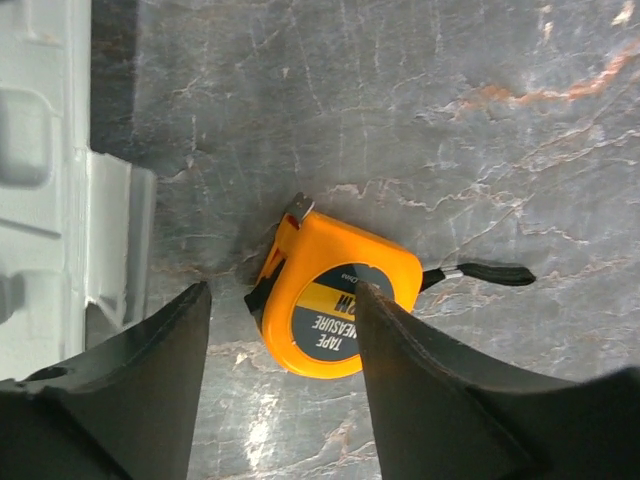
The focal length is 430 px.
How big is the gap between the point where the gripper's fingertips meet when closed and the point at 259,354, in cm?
3.9

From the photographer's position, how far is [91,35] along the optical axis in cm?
11.1

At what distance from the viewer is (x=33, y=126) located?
0.105 meters

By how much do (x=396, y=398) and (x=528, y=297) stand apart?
0.150 m

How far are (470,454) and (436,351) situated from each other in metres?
0.026

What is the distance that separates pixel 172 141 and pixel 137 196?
0.040 metres

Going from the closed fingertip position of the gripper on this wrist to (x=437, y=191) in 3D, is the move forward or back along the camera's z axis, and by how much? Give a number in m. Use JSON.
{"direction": "forward", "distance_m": 0.029}

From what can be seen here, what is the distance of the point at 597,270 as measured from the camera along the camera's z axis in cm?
24.0

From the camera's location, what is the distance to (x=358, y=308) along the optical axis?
0.506 ft

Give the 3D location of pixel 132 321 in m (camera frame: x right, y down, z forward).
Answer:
(-0.047, 0.020, 0.104)

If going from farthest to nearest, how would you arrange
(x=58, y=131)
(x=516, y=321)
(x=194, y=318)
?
1. (x=516, y=321)
2. (x=194, y=318)
3. (x=58, y=131)

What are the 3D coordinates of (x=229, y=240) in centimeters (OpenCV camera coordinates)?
(-3.2, 0.0, 15.0)

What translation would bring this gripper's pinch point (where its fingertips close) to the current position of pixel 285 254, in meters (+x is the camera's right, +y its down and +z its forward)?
(0.001, -0.013, 0.001)

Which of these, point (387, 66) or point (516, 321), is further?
point (516, 321)

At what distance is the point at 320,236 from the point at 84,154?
76mm

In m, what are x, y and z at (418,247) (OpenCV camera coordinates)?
(0.041, 0.003, 0.185)

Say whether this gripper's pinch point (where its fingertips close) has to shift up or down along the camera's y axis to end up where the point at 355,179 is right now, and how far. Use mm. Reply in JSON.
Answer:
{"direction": "up", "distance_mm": 40}

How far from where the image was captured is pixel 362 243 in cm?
15.4

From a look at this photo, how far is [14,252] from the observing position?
0.370ft

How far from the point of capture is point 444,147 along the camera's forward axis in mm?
171

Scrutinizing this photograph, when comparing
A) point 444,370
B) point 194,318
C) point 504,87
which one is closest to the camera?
point 444,370

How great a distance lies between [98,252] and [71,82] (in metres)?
0.043

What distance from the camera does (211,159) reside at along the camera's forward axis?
0.137 metres

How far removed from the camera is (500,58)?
0.166m

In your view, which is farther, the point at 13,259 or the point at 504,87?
the point at 504,87

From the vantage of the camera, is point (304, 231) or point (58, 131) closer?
point (58, 131)
